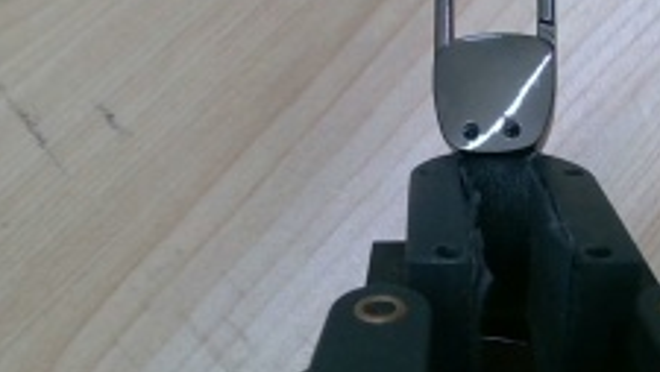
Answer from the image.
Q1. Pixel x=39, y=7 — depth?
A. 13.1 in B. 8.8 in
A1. B

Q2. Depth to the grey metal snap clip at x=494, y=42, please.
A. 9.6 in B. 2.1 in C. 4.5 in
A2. C

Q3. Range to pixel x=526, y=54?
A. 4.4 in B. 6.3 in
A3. A

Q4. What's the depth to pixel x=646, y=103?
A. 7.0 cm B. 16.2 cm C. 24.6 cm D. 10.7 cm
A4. B

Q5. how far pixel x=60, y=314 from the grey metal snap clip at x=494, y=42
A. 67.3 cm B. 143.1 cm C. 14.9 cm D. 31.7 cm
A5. C

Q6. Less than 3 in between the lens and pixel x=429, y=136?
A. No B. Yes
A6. A

